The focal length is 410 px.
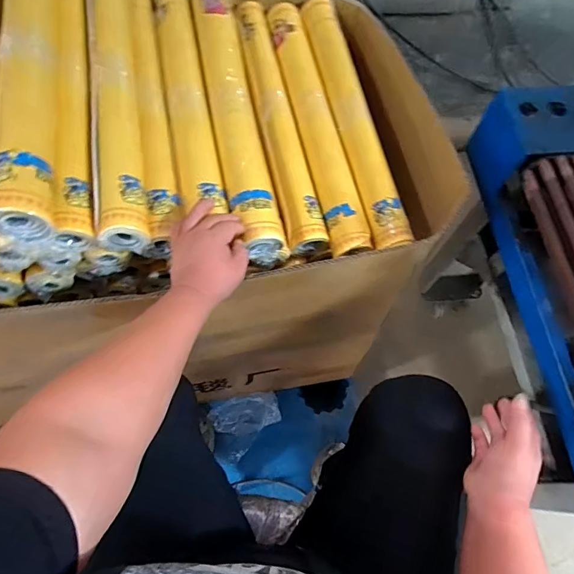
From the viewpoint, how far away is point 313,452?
0.99m

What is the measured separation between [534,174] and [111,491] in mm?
691

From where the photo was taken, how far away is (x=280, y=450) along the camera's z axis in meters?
0.99

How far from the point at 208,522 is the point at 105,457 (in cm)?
25.0

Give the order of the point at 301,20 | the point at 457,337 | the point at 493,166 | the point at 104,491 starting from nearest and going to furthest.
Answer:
the point at 104,491 < the point at 493,166 < the point at 301,20 < the point at 457,337

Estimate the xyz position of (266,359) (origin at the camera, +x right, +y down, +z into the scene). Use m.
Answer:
(-0.044, 0.157, 0.862)

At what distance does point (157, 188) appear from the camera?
0.57 m

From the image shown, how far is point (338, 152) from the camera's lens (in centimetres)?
68.8

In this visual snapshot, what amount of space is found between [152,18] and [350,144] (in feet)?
1.30

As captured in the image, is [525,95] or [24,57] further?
[525,95]

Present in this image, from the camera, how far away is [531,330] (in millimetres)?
621

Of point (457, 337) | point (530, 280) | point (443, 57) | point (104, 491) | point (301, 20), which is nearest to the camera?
point (104, 491)

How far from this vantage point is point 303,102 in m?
0.72

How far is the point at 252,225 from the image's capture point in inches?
21.83

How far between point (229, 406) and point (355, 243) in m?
0.58

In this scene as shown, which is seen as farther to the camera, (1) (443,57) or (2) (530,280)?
(1) (443,57)

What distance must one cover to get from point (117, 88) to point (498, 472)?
687 mm

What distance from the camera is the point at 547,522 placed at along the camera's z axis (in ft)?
3.52

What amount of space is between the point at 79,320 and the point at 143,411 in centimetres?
23.7

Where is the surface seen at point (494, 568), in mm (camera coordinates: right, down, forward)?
(192, 261, 366)

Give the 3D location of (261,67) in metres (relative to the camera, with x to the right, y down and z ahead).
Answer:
(-0.044, -0.378, 0.744)

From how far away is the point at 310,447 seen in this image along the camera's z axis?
0.99m

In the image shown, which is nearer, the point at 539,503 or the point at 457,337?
the point at 539,503
